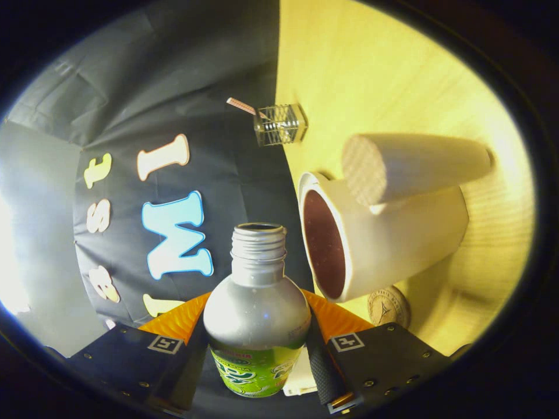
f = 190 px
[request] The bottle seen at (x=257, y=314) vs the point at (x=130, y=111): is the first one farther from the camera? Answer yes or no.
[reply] No
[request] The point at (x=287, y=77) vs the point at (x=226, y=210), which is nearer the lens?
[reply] The point at (x=287, y=77)
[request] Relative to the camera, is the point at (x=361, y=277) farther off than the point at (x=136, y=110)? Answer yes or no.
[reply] No
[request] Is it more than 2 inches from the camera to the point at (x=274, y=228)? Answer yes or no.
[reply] Yes
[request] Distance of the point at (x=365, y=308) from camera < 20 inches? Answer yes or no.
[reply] Yes
